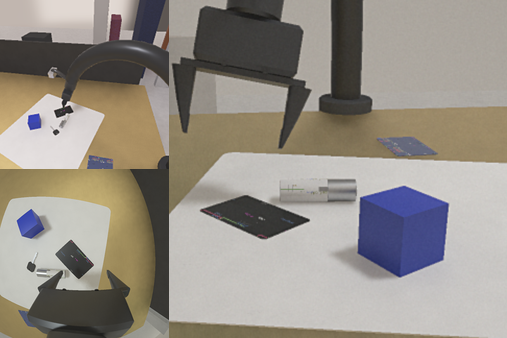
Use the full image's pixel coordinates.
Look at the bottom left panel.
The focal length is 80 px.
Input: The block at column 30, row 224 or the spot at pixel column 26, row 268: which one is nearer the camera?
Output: the block at column 30, row 224
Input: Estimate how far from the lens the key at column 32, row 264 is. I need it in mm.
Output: 187 millimetres
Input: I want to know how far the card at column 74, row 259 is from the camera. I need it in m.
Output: 0.201 metres
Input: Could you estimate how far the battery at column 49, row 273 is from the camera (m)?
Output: 0.177 metres
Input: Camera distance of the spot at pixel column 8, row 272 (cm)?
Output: 18.0 centimetres
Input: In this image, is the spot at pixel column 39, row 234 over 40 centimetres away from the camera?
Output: no
